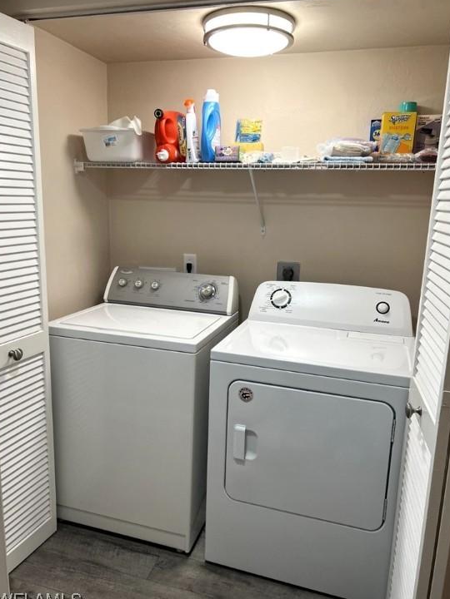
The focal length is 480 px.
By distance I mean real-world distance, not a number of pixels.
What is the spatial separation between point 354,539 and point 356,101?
1.83 meters

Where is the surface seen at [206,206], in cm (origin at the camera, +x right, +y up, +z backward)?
(-10, 48, -249)

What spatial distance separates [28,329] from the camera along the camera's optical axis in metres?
1.86

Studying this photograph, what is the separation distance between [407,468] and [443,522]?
35 centimetres

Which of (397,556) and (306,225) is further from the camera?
(306,225)

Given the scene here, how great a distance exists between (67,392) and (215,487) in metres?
0.75

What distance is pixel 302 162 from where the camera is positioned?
200 centimetres

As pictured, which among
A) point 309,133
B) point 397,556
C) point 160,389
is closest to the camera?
point 397,556

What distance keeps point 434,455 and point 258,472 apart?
2.55ft

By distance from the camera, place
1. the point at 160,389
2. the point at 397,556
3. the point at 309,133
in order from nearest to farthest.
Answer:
the point at 397,556
the point at 160,389
the point at 309,133

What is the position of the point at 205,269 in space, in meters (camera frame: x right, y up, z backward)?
(-0.10, 0.16, -2.55)

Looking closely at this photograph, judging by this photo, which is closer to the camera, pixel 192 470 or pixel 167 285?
pixel 192 470

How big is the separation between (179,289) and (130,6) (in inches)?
48.0

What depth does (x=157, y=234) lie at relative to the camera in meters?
2.60

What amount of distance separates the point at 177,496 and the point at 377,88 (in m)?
1.98

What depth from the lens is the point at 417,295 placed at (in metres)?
2.26

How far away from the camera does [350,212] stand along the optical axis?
229 centimetres

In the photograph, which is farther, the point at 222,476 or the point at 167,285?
the point at 167,285

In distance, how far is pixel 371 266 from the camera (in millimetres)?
2302

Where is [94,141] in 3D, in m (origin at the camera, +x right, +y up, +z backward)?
(-0.60, 0.73, -2.19)

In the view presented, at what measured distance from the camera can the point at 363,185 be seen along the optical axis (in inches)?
88.3

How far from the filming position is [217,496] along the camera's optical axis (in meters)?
1.88

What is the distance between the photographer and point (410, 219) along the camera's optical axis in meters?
2.21
